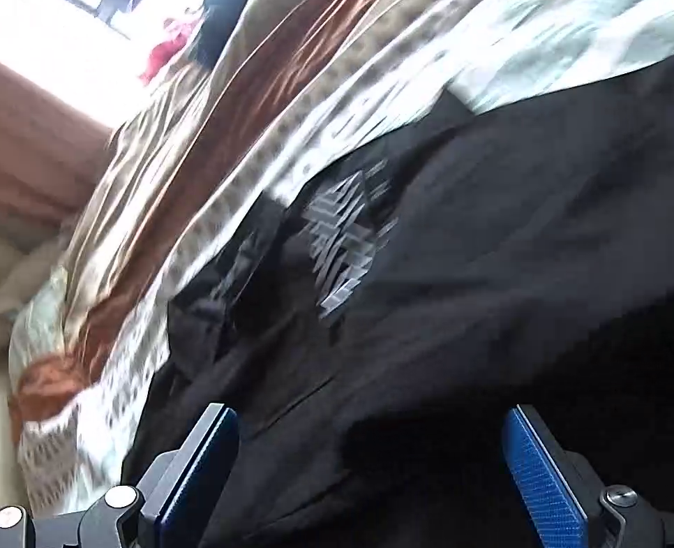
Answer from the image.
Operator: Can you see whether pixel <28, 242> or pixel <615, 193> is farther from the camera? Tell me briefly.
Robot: Of pixel <28, 242> and pixel <615, 193>, the more remote from the camera is pixel <28, 242>.
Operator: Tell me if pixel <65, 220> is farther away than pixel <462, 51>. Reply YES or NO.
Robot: YES
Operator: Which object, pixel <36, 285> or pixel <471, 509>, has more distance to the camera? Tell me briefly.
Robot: Out of pixel <36, 285> and pixel <471, 509>, the one further from the camera is pixel <36, 285>.
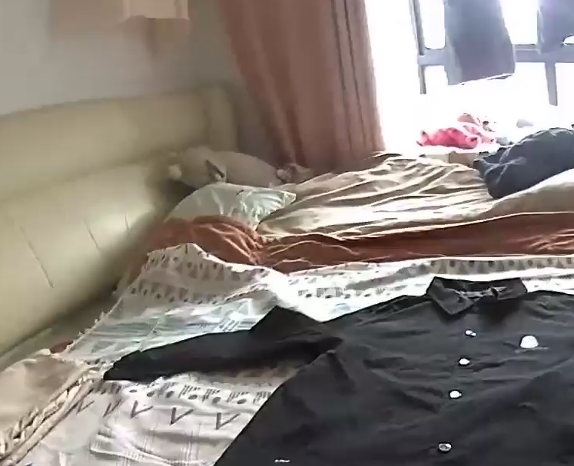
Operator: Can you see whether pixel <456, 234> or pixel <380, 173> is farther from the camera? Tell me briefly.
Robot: Of pixel <456, 234> and pixel <380, 173>, the more remote from the camera is pixel <380, 173>.
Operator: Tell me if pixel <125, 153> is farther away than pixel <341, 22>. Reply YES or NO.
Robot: NO
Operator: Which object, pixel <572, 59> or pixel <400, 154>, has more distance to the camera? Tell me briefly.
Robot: Out of pixel <572, 59> and pixel <400, 154>, the one further from the camera is pixel <572, 59>.
